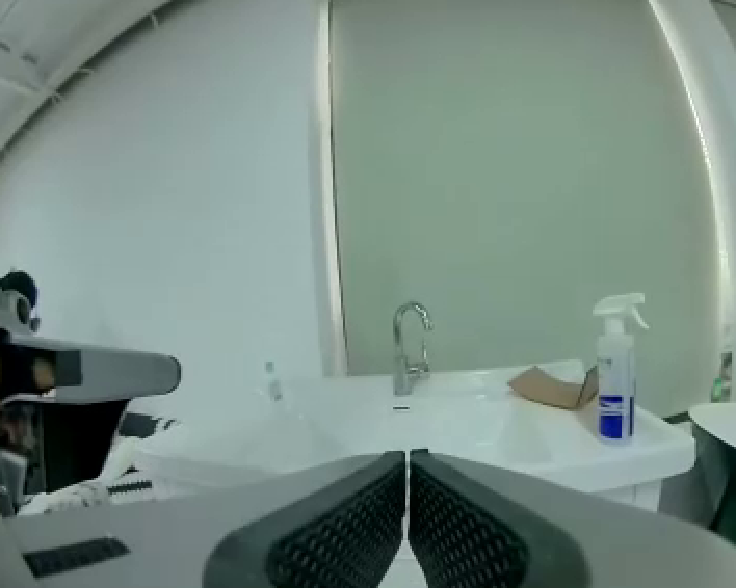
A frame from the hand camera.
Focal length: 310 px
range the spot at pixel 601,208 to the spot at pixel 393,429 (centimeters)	104.4
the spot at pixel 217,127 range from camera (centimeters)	111.9
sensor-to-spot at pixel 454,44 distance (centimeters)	106.6
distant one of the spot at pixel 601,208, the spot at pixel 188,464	spot at pixel 601,208
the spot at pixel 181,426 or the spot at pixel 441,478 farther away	spot at pixel 181,426
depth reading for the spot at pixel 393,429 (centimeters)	75.9
